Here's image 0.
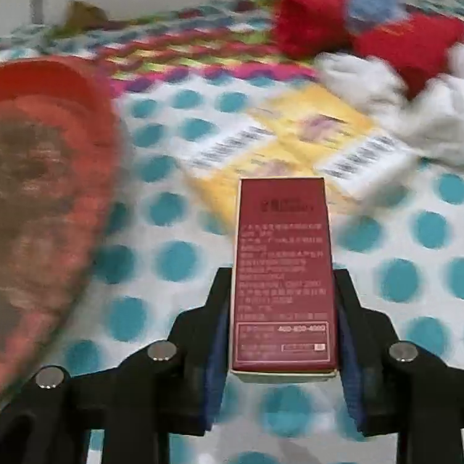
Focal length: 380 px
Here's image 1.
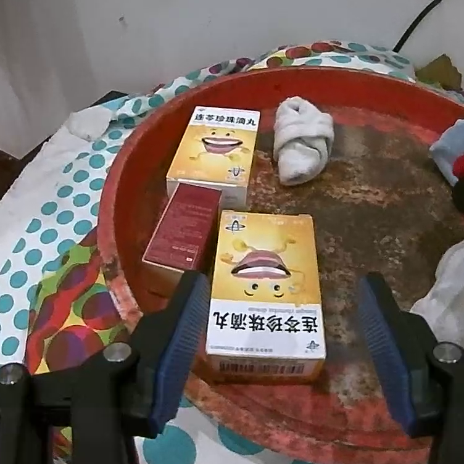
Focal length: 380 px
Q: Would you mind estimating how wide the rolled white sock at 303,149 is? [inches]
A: That'd be about 1.6 in.
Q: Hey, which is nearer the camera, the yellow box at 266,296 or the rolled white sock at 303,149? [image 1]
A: Going with the yellow box.
